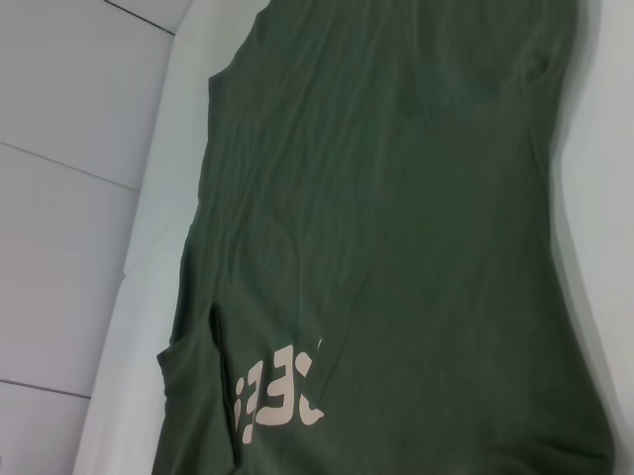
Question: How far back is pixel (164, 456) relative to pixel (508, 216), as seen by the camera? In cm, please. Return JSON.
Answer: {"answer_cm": 25.7}

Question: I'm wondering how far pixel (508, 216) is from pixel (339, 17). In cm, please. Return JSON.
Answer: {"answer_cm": 32.5}

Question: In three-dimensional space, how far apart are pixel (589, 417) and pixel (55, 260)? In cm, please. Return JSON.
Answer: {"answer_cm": 96.1}

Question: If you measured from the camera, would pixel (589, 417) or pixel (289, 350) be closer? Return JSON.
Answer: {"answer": "pixel (589, 417)"}

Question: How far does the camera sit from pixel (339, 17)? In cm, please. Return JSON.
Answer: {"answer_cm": 53.2}

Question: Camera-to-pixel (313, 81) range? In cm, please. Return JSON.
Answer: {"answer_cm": 53.5}

